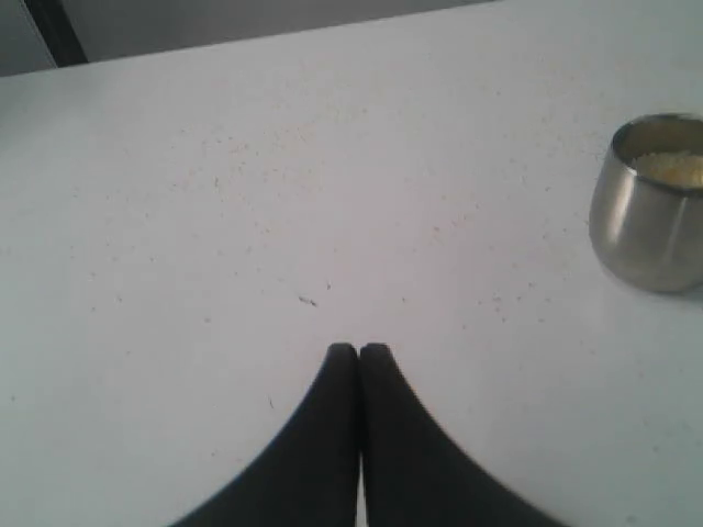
Question: How far must the fingertips go to be at the small steel cup?
Answer: 214 millimeters.

